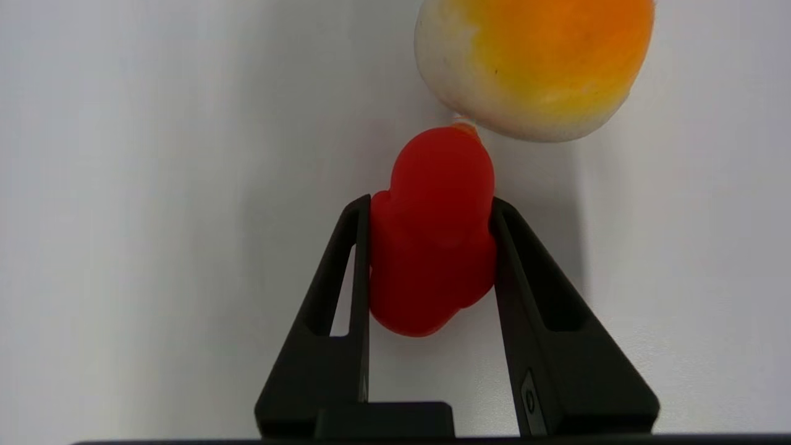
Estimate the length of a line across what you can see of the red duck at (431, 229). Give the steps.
Real size ~ 3.0 cm
Edges: (371, 229), (489, 229)
Size in the image = 489 - 371 = 118 px
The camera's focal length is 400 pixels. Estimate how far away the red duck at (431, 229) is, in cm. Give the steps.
Depth = focal length * real size / size in the image = 400 * 3.0 / 118 = 10.2 cm
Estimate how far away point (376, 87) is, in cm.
13.7
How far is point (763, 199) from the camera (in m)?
0.122
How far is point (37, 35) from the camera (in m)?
0.151
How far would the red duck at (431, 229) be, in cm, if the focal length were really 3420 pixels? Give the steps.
Depth = focal length * real size / size in the image = 3420 * 3.0 / 118 = 86.9 cm
